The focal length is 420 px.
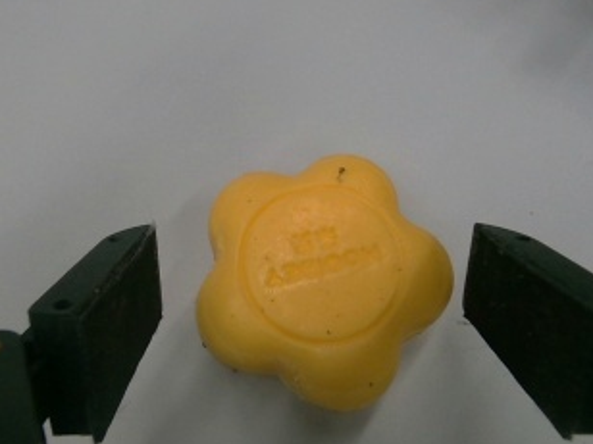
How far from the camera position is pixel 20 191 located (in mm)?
140

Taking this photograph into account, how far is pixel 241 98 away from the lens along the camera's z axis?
0.511 feet

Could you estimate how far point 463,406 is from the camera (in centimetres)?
12.0

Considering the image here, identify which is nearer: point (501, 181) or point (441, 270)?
point (441, 270)

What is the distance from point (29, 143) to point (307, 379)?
131 mm

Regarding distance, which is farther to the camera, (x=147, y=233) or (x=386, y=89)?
(x=386, y=89)

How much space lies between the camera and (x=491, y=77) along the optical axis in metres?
0.16

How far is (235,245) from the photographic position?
0.10 metres

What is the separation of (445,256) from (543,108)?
9.0 cm

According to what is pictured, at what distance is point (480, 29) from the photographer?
0.559 ft

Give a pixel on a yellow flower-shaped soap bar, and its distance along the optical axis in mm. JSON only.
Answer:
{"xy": [324, 281], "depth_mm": 96}

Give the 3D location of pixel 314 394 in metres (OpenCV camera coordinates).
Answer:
(0.004, 0.039, 0.093)

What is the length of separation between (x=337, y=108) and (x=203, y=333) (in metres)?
0.10

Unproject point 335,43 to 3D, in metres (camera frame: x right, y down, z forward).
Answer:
(0.015, -0.071, 0.166)

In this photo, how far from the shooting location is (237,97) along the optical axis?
0.512ft

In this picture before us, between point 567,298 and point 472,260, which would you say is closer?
point 567,298

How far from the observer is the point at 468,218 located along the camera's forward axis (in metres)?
0.14

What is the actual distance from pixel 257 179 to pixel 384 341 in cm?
5.1
